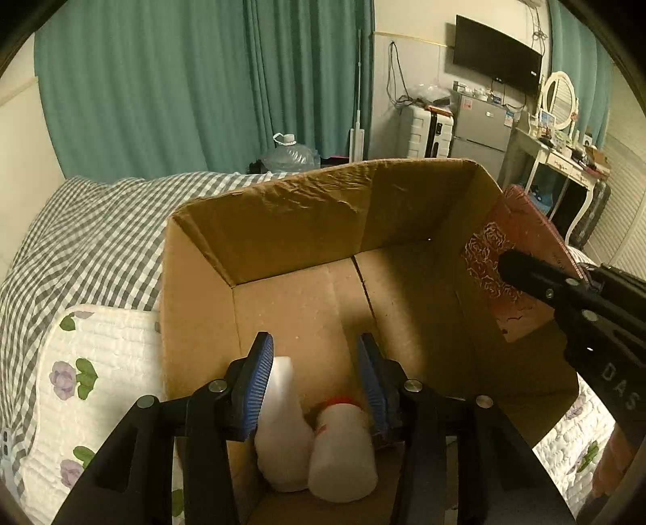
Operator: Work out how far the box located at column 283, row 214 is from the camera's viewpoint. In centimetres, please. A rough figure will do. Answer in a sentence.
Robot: The box located at column 283, row 214 sits 15 centimetres from the camera.
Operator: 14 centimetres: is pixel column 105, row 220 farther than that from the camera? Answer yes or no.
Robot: Yes
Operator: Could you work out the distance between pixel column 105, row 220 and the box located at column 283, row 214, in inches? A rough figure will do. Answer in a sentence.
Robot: distance from pixel column 105, row 220 to the box located at column 283, row 214 is roughly 15 inches
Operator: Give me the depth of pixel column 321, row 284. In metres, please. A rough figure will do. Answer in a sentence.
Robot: Pixel column 321, row 284 appears at a camera distance of 0.22 metres.
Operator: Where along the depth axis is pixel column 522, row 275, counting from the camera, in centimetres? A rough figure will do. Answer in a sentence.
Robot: Pixel column 522, row 275 appears at a camera distance of 9 centimetres.
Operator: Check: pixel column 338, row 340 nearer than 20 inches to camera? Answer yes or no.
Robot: Yes
